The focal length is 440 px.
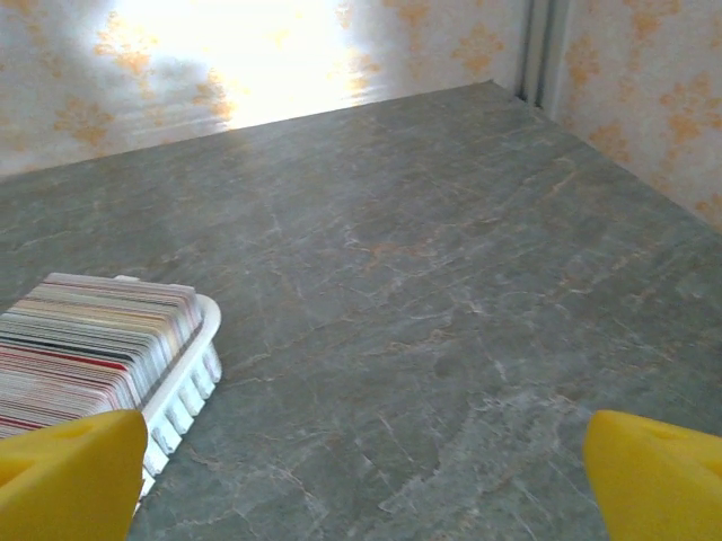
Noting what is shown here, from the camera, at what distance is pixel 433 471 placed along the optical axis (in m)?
0.182

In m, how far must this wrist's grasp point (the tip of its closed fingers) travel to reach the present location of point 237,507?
0.119

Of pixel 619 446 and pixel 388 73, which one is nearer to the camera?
pixel 619 446

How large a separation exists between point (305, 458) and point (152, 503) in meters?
0.065

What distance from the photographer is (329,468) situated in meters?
0.188

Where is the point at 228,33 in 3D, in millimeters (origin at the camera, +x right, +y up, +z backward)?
(-135, 231, -432)

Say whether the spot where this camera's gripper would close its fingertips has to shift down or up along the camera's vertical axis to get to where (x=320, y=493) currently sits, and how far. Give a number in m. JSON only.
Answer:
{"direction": "down", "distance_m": 0.058}

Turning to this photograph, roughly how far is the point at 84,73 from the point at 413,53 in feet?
1.098

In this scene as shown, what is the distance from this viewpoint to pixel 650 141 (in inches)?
14.94

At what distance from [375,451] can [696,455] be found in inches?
5.49

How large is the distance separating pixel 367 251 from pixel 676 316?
0.589ft

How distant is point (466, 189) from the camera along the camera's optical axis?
0.343m

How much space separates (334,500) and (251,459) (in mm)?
43

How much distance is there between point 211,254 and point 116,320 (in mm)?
130

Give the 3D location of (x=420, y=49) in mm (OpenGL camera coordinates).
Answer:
(60, 239, -480)

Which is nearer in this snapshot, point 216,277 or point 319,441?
point 319,441

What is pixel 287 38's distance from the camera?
44.6 cm

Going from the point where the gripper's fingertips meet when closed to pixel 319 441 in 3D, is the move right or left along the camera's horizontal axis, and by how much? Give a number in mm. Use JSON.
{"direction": "left", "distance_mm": 21}

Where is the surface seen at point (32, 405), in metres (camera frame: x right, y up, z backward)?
(-0.121, -0.050, -0.159)

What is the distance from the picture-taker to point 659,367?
20.8cm

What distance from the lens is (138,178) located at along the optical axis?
1.370ft

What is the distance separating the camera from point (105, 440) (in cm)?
8.0

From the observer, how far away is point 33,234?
14.15 inches

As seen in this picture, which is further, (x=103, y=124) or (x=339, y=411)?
(x=103, y=124)

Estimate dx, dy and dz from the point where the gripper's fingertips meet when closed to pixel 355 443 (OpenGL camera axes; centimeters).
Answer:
(-0.5, -4.3, -10.2)

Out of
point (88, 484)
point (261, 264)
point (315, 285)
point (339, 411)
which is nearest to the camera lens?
point (88, 484)

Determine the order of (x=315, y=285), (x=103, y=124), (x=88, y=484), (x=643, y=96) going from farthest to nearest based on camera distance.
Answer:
1. (x=103, y=124)
2. (x=643, y=96)
3. (x=315, y=285)
4. (x=88, y=484)
